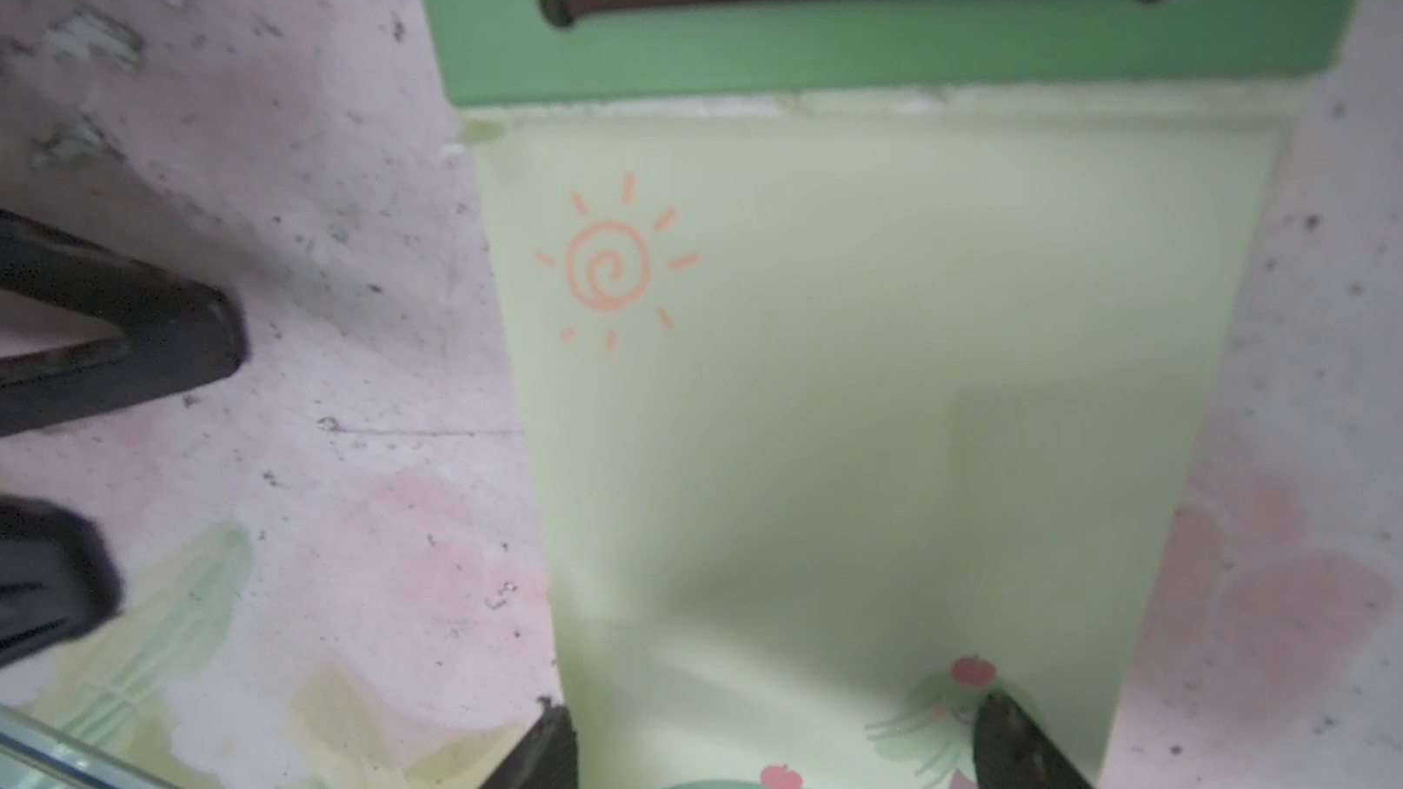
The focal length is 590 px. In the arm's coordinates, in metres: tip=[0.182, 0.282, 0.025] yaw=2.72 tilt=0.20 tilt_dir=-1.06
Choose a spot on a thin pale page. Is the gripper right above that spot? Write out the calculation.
Thin pale page: at (862, 328)
Going straight down, the gripper lands at: (780, 706)
Error right in the picture ≈ 0.010 m
Error up in the picture ≈ 0.063 m
Picture right, in the arm's axes = (cos(yaw), sin(yaw)) = (cos(2.72), sin(2.72)) = (-0.912, 0.409)
Picture up, in the arm's axes = (-sin(yaw), cos(yaw)) = (-0.409, -0.912)
Move = error right × picture right + error up × picture up = 0.010 × (-0.912, 0.409) + 0.063 × (-0.409, -0.912) = (-0.035, -0.053) m
Goal = tip + move = (0.182, 0.282) + (-0.035, -0.053) = (0.147, 0.229) m
Distance to move = √((-0.035)² + (-0.053)²) = 0.064 m
Lined up (within 0.02 m)? 0.064 ≥ 0.02, so no
